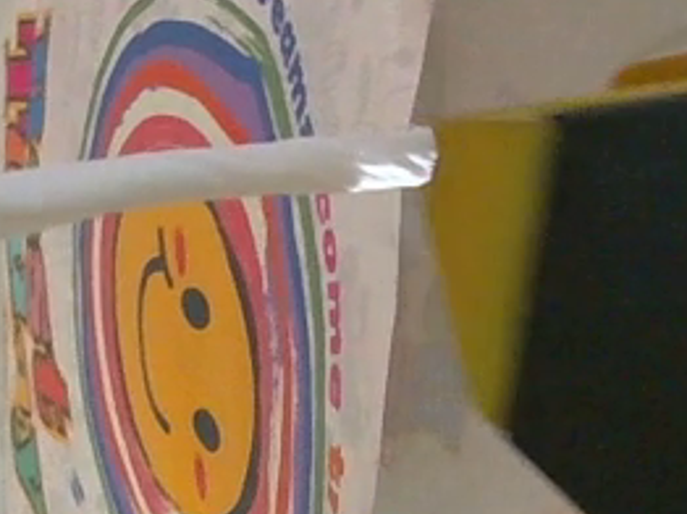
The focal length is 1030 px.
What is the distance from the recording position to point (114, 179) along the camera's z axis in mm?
111

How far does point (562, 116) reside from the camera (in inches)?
3.92

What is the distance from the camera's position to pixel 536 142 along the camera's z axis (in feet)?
0.335

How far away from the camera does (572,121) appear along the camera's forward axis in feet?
0.323

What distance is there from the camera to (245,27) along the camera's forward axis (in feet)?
0.509

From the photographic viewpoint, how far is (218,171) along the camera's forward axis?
11.1 centimetres

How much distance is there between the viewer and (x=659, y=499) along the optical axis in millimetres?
100

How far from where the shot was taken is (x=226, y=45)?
0.529 ft

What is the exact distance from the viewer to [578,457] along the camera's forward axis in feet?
0.348
